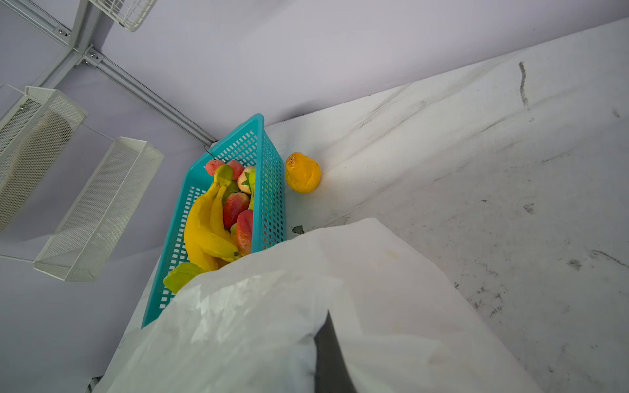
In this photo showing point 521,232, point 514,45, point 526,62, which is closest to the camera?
point 521,232

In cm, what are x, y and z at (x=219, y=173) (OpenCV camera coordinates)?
(-19.0, -3.3, 46.1)

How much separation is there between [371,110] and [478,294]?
1.024 feet

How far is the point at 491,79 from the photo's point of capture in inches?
12.09

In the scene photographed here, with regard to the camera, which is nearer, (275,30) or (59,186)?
(275,30)

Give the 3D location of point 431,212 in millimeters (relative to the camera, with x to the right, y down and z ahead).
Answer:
(154, 26, 280)

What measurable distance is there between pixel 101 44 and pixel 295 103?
51.7 cm

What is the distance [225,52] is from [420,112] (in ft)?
1.356

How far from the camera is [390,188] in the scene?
0.326 metres

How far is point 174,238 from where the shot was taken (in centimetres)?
45.3

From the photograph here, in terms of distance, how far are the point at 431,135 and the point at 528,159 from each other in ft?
0.367

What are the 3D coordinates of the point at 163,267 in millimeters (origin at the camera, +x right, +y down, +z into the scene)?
(-279, 137, 418)

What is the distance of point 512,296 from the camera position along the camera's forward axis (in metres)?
0.208

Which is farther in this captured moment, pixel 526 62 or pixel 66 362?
pixel 66 362

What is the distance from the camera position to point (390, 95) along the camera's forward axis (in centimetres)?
40.4

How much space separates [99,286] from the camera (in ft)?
1.980

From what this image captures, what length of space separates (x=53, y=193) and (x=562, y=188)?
929 mm

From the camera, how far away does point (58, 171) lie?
1.771 ft

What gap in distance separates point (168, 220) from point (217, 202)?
1.300 ft

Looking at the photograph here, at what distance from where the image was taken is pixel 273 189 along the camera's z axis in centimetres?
39.9

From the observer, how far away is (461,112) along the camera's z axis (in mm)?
313

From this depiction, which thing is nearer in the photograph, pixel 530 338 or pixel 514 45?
pixel 530 338

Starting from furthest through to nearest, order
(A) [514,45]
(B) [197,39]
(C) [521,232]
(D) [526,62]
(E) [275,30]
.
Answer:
(B) [197,39]
(E) [275,30]
(A) [514,45]
(D) [526,62]
(C) [521,232]
